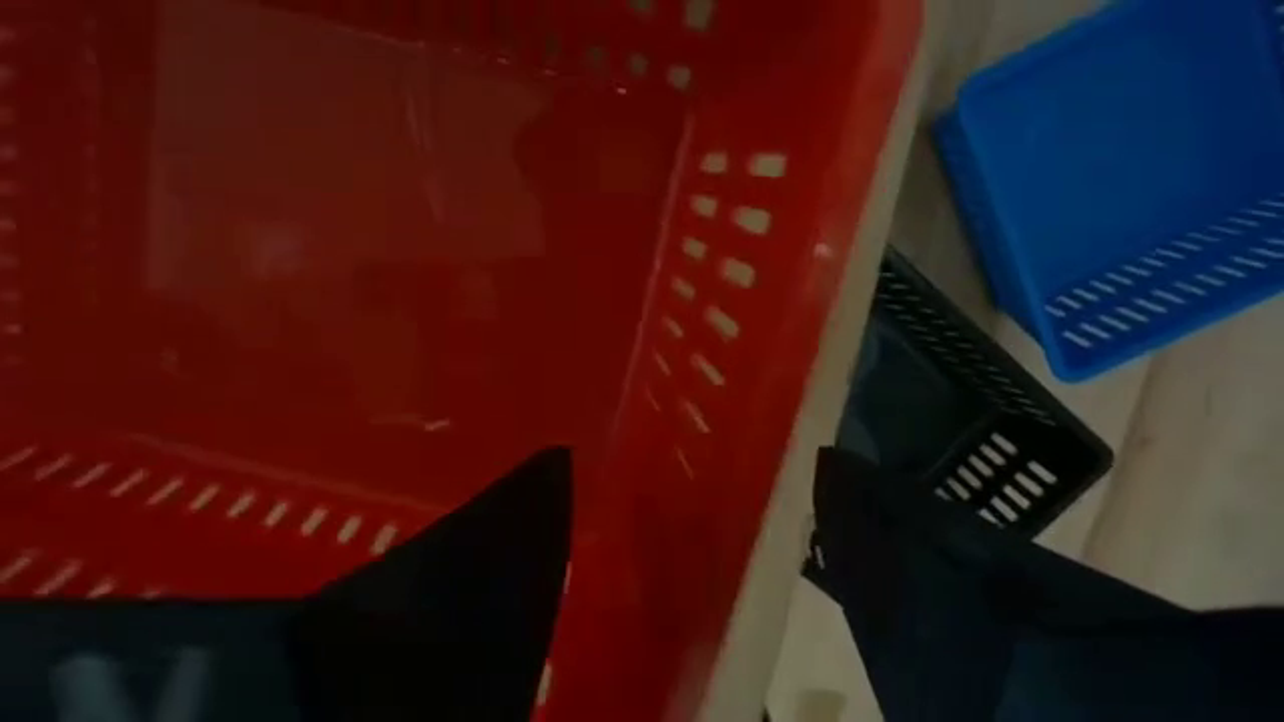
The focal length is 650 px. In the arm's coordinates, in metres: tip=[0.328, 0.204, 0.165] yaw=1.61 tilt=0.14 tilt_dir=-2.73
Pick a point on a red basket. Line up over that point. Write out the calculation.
Red basket: at (422, 237)
Spot straight below the gripper: (697, 378)
Error right in the image ≈ -0.074 m
Error up in the image ≈ 0.039 m
Image right, in the arm's axes = (cos(yaw), sin(yaw)) = (cos(1.61), sin(1.61)) = (-0.039, 0.999)
Image up, in the arm's axes = (-sin(yaw), cos(yaw)) = (-0.999, -0.039)
Move = error right × image right + error up × image up = -0.074 × (-0.039, 0.999) + 0.039 × (-0.999, -0.039) = (-0.036, -0.075) m
New position = tip + move = (0.328, 0.204) + (-0.036, -0.075) = (0.292, 0.129) m
Distance to move = √((-0.036)² + (-0.075)²) = 0.083 m
Lined up before the move (within 0.02 m)? 0.083 ≥ 0.02, so no
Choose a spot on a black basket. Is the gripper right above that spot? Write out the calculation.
Black basket: at (955, 422)
Spot straight below the gripper: (697, 378)
Error right in the image ≈ 0.119 m
Error up in the image ≈ -0.046 m
Image right, in the arm's axes = (cos(yaw), sin(yaw)) = (cos(1.61), sin(1.61)) = (-0.039, 0.999)
Image up, in the arm's axes = (-sin(yaw), cos(yaw)) = (-0.999, -0.039)
Move = error right × image right + error up × image up = 0.119 × (-0.039, 0.999) + (-0.046) × (-0.999, -0.039) = (0.041, 0.121) m
New position = tip + move = (0.328, 0.204) + (0.041, 0.121) = (0.369, 0.325) m
Distance to move = √(0.041² + 0.121²) = 0.128 m
Lined up (within 0.02 m)? 0.128 ≥ 0.02, so no
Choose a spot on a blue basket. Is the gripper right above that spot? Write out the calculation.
Blue basket: at (1112, 137)
Spot straight below the gripper: (697, 378)
Error right in the image ≈ 0.168 m
Error up in the image ≈ 0.075 m
Image right, in the arm's axes = (cos(yaw), sin(yaw)) = (cos(1.61), sin(1.61)) = (-0.039, 0.999)
Image up, in the arm's axes = (-sin(yaw), cos(yaw)) = (-0.999, -0.039)
Move = error right × image right + error up × image up = 0.168 × (-0.039, 0.999) + 0.075 × (-0.999, -0.039) = (-0.081, 0.165) m
New position = tip + move = (0.328, 0.204) + (-0.081, 0.165) = (0.247, 0.369) m
Distance to move = √((-0.081)² + 0.165²) = 0.184 m
Lined up (within 0.02 m)? 0.184 ≥ 0.02, so no
